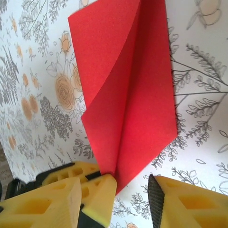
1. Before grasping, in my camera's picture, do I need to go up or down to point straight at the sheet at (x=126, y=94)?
The gripper should go up.
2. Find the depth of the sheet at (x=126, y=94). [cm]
Estimated at 13.5 centimeters.
